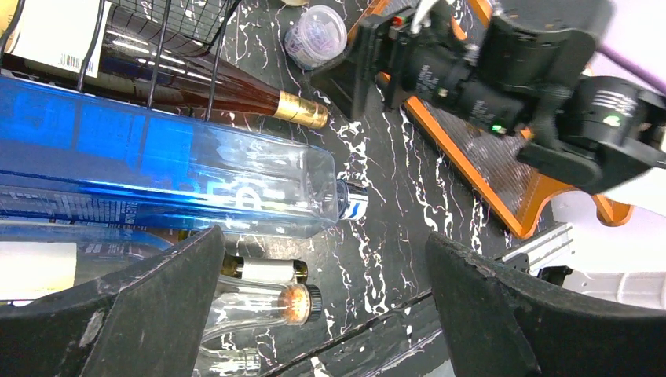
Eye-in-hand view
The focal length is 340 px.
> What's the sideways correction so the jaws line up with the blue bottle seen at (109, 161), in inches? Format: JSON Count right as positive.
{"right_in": -5}
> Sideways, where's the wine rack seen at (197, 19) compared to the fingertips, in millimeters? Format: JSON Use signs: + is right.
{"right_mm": -140}
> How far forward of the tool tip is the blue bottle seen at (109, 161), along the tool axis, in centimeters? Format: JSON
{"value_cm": 5}
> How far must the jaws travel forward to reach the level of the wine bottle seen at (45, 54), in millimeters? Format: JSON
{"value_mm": 151}
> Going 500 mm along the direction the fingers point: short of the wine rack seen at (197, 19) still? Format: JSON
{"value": false}
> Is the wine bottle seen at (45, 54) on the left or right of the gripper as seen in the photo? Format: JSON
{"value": "left"}
